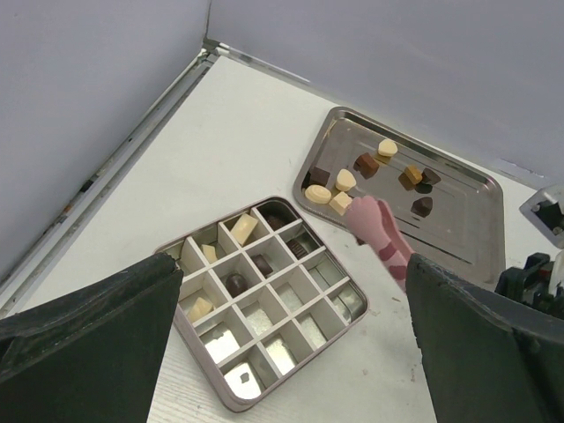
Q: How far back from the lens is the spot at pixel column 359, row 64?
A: 27.2 inches.
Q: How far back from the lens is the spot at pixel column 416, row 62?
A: 25.8 inches.
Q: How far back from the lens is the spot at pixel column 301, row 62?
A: 28.4 inches.
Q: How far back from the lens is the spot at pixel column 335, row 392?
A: 16.2 inches.
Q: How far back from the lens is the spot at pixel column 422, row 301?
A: 4.9 inches.
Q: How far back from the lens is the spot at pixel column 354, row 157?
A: 25.2 inches.
